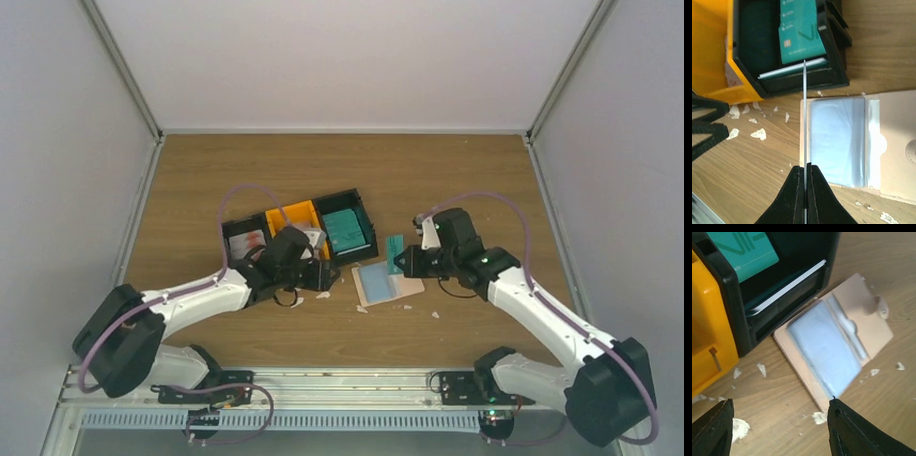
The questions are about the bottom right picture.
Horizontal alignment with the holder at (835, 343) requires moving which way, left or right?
right

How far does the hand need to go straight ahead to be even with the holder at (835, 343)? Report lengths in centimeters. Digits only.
12

